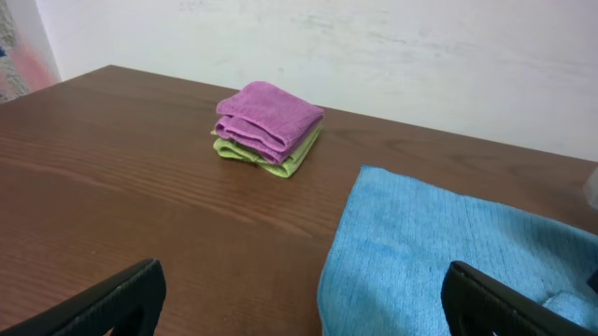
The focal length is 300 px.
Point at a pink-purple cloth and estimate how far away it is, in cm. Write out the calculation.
Position in the image: (268, 120)
Endpoints: (226, 99), (303, 139)
Size in pixels = √((303 − 226)² + (139 − 99)²) = 87 px
Real size ≈ 11.7 cm
Depth = focal length × real size ÷ size in pixels = 300 × 11.7 ÷ 87 = 40.3 cm
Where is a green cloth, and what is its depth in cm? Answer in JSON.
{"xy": [231, 150], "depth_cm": 41.4}
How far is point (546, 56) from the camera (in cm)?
51.8
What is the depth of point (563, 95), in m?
0.539
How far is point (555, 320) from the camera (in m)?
0.060
